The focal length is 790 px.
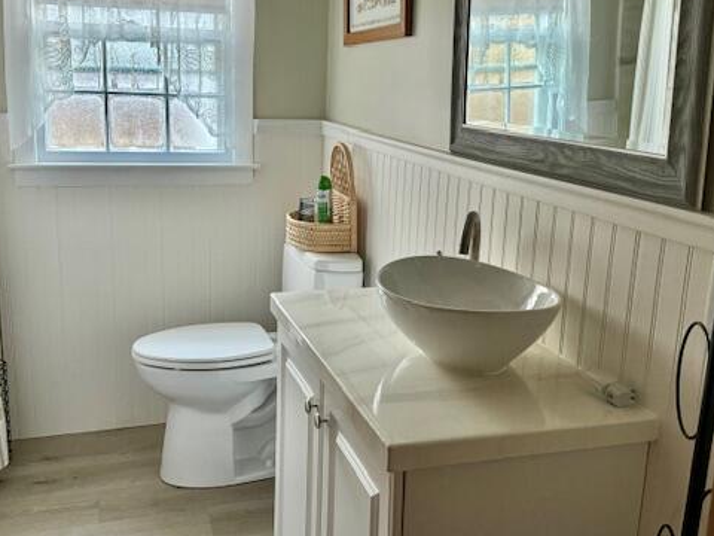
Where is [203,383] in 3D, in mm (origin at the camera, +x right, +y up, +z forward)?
(-509, -380, 2621)

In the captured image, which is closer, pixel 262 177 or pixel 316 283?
pixel 316 283

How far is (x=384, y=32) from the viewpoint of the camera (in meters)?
2.48

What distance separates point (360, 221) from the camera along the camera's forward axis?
9.09 feet

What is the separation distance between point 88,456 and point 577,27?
2333 mm

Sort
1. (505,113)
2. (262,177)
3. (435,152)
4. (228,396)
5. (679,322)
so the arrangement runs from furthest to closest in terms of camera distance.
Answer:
(262,177) → (228,396) → (435,152) → (505,113) → (679,322)

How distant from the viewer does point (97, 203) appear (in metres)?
2.96

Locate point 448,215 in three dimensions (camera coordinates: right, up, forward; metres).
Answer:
(0.24, 0.14, 2.11)

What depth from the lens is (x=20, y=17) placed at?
2.68 metres

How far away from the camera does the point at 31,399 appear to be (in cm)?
303

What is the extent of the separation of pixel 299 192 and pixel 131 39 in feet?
2.89

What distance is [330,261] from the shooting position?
267 centimetres

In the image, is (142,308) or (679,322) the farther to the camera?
(142,308)

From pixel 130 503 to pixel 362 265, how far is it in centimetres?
111

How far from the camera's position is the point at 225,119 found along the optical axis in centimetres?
306

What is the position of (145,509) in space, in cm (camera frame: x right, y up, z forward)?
(-70, -80, 263)

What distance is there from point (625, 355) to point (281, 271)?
6.50 ft

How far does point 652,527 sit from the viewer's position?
4.60 feet

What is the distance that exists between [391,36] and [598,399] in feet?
4.61

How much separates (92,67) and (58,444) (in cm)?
143

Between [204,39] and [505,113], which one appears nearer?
[505,113]

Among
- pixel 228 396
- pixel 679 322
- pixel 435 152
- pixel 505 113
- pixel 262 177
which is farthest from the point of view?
pixel 262 177

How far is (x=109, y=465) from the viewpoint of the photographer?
2.90m
